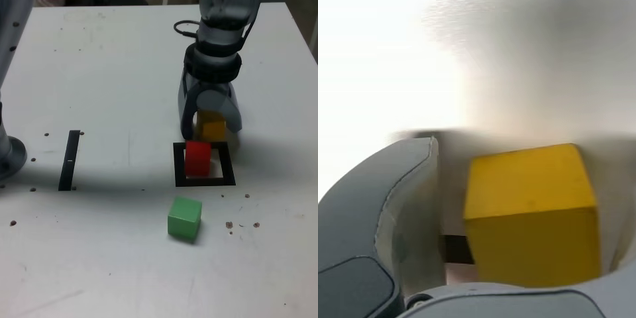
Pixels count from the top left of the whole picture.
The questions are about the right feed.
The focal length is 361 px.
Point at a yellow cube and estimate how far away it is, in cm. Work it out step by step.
Position in the image: (532, 216)
Edges: (466, 227), (596, 210)
Apparent span = sqrt((596 - 466)**2 + (227 - 210)**2) = 131 px
Actual span ~ 3.9 cm
Distance = focal length * actual span / apparent span = 361 * 3.9 / 131 = 10.7 cm
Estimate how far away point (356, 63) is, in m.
0.133
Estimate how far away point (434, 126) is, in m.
0.142
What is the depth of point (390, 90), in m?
0.137
